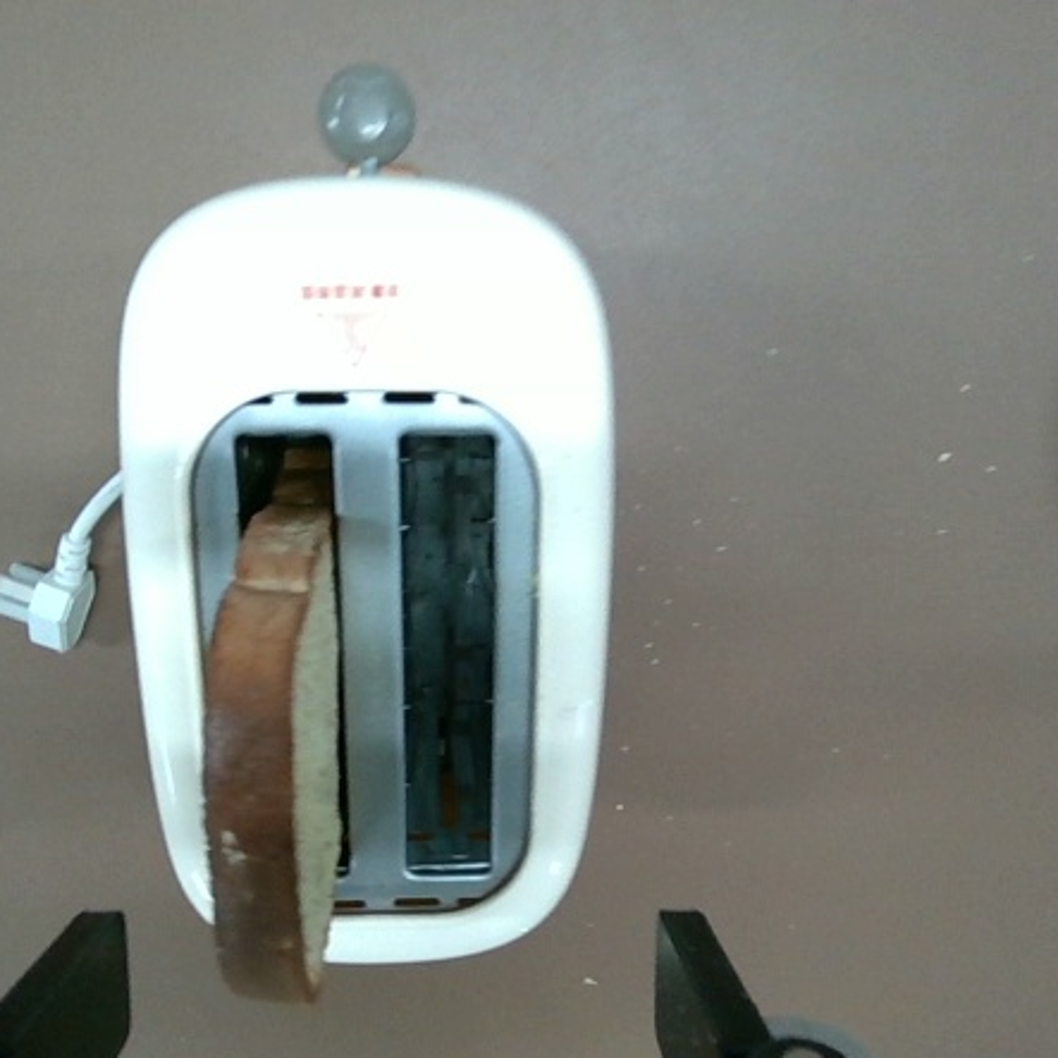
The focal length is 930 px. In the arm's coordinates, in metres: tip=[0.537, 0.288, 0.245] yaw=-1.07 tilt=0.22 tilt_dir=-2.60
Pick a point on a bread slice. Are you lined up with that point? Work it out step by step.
Bread slice: pixel (271, 674)
Spot straight below the gripper: (410, 701)
Error right in the picture ≈ -0.024 m
Error up in the picture ≈ 0.037 m
Picture right, in the arm's axes = (cos(yaw), sin(yaw)) = (cos(-1.07), sin(-1.07)) = (0.480, -0.877)
Picture up, in the arm's axes = (-sin(yaw), cos(yaw)) = (0.877, 0.480)
Move = error right × picture right + error up × picture up = -0.024 × (0.480, -0.877) + 0.037 × (0.877, 0.480) = (0.021, 0.039) m
Target = tip + move = (0.537, 0.288) + (0.021, 0.039) = (0.558, 0.327) m
Length of the move = √(0.021² + 0.039²) = 0.044 m
Lined up (within 0.02 m)? 0.044 ≥ 0.02, so no
